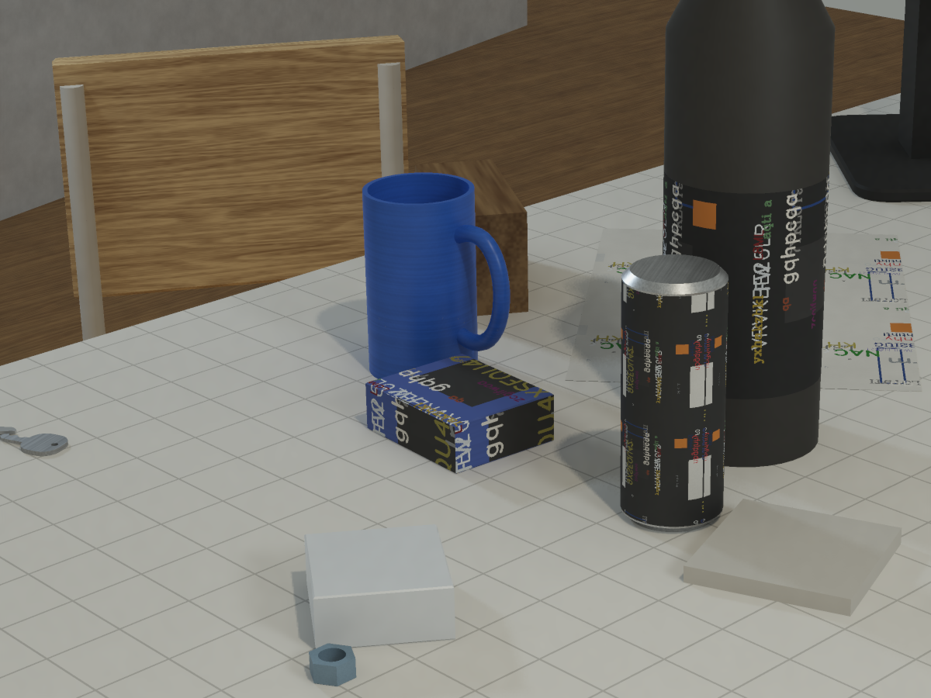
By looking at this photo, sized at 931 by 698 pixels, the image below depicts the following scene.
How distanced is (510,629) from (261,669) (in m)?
0.118

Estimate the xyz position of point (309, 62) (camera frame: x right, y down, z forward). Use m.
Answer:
(-0.187, -0.345, 2.574)

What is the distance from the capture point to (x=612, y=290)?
143.2 centimetres

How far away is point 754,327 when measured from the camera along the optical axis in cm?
113.2

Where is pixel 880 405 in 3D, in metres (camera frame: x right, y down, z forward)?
(0.240, 0.033, 1.238)

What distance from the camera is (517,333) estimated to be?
4.462 feet

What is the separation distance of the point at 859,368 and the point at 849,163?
1.344 ft

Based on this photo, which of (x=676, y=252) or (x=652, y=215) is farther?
(x=652, y=215)

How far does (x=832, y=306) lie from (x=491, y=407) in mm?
320

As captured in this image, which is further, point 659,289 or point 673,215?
point 673,215

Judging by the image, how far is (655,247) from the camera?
4.966ft

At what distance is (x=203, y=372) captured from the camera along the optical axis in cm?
130.9

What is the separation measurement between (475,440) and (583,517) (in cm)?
8.7

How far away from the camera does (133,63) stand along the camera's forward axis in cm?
253.0

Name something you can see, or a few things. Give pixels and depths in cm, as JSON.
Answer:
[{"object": "mug", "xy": [427, 272], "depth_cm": 125.3}, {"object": "can", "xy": [673, 392], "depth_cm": 105.7}]

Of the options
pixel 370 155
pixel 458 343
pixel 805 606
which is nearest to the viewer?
pixel 805 606

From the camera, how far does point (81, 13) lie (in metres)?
4.870

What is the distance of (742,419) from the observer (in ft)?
3.777
